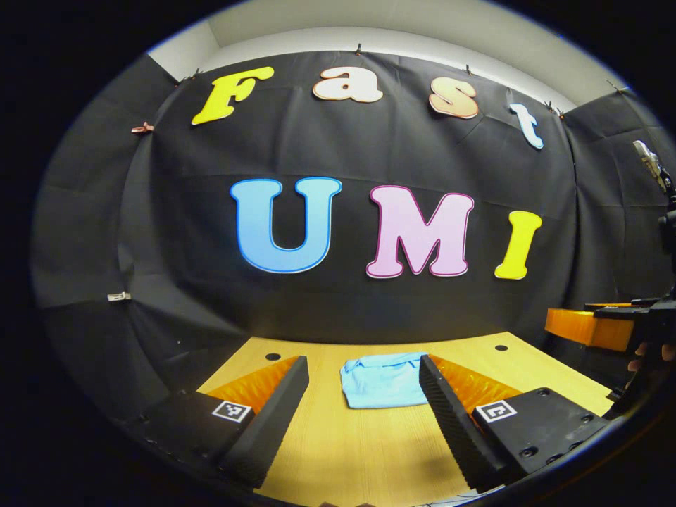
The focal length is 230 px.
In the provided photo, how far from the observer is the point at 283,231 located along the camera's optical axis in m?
0.656

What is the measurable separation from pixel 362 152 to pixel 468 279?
23.21 inches

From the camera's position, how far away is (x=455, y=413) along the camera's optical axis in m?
0.065

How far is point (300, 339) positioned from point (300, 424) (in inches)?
16.69

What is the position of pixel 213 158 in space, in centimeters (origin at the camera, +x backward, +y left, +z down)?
(-62.1, 43.6, -36.7)

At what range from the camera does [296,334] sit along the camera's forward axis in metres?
0.763

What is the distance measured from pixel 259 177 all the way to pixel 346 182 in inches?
10.62

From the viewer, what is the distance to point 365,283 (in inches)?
27.19

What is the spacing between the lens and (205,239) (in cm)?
66.6

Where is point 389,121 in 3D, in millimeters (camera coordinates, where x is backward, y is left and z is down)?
(-599, -151, -487)

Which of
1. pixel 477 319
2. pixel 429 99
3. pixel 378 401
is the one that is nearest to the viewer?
pixel 378 401

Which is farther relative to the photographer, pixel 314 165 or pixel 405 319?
pixel 405 319

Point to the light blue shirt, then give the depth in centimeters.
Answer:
[383, 381], 52.0 centimeters

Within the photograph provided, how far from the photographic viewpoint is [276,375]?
11.7cm

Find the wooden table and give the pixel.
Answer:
(365,451)

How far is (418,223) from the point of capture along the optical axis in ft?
2.095

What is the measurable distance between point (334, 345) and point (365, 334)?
128 mm

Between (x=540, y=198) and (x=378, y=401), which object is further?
(x=540, y=198)

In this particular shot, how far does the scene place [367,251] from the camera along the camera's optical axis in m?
0.666
